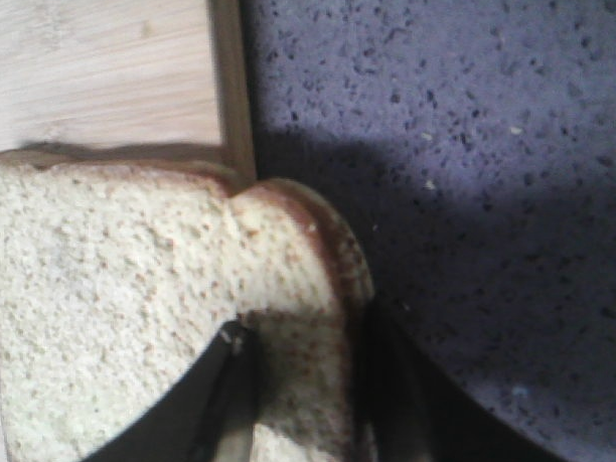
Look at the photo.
[request] How much is the distance from the bread near (x=131, y=293) to the spot at (x=74, y=268)? Roughly is fine. Tell me briefly.
[reply] Approximately 2 cm.
[request] How much is the distance from the spot at (x=8, y=60) to the spot at (x=38, y=362)? Roughly is fine. Tell me briefly.
[reply] Approximately 11 cm.
[request] How much is the distance from the spot at (x=266, y=315) to the spot at (x=369, y=117)? Roughly is fine. Tell me briefly.
[reply] Approximately 7 cm.
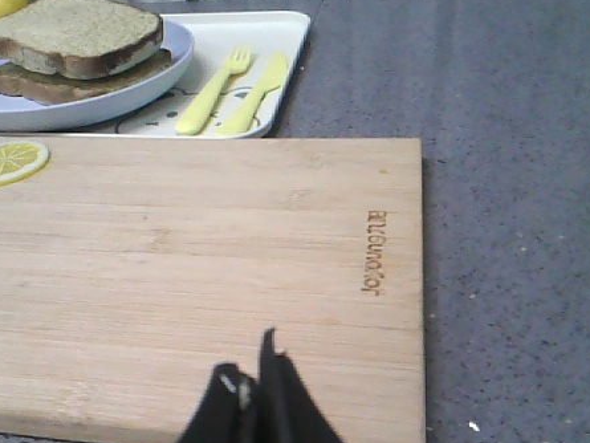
[request] How much is the distance from the wooden cutting board near (x=155, y=273) to the sandwich near (x=76, y=77)? Roughly is fine. Tell me briefly.
[reply] Approximately 23 cm.
[request] How much is the distance from the spot at (x=275, y=89) to the spot at (x=280, y=121)? Roughly is fine. Tell me briefly.
[reply] Approximately 5 cm.
[request] How much is the distance from the spot at (x=468, y=338) to the spot at (x=281, y=299)? Roughly is fine. Tell me briefly.
[reply] Approximately 9 cm.
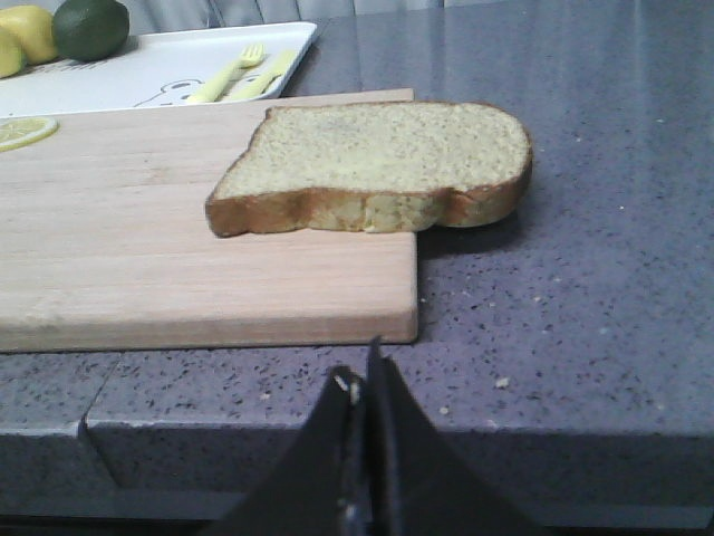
[request] How much is the distance from the bread near (x=379, y=162) to the spot at (x=206, y=516)? Roughly is fine. Tell me briefly.
[reply] Approximately 17 cm.
[request] How much is the distance from the spot at (x=443, y=202) to the spot at (x=36, y=348)? Roughly is fine. Tell me briefly.
[reply] Approximately 17 cm.
[request] How much is the distance from the spot at (x=169, y=431) to the spot at (x=70, y=82)? Roughly is fine. Tell me briefly.
[reply] Approximately 49 cm.
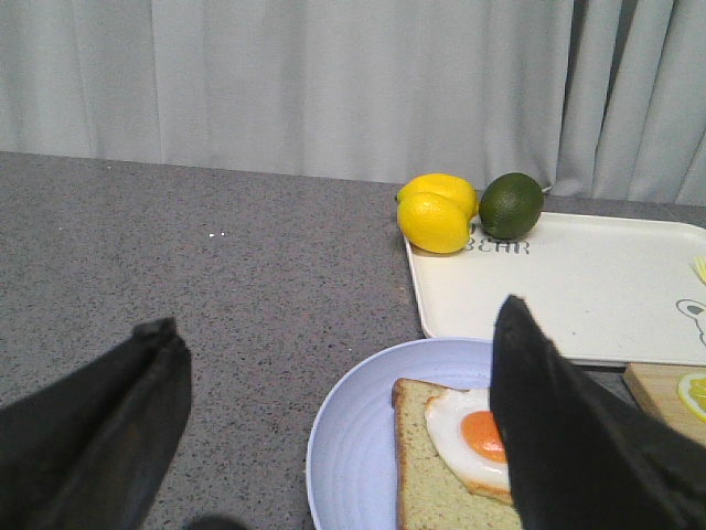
[request] How much is the distance from the plate near (x=353, y=442) to the egg near (x=474, y=436)? Roughly is fine. Tell me briefly.
[reply] Approximately 8 cm.
[request] How much is the distance from the spot at (x=676, y=351) to the spot at (x=210, y=36)? Roughly is fine. Tell me briefly.
[reply] Approximately 58 cm.
[request] How much is the distance from the spot at (x=21, y=466) to the spot at (x=598, y=224)? Roughly is fine. Tell me briefly.
[reply] Approximately 68 cm.
